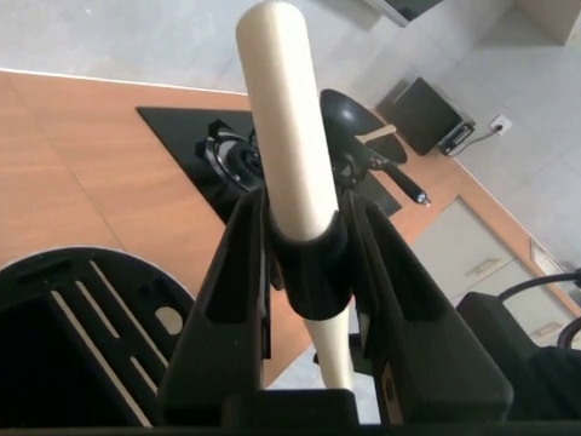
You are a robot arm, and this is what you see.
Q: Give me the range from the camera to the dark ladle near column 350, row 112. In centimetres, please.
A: 106.7 centimetres
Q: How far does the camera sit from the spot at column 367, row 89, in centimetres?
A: 160.7 centimetres
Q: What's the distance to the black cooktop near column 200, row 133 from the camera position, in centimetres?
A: 75.5 centimetres
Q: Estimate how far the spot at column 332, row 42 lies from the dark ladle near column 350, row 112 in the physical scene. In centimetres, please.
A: 25.1 centimetres
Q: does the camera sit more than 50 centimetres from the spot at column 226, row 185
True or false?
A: True
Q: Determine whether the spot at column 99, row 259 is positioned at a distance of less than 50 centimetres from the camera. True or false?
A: True
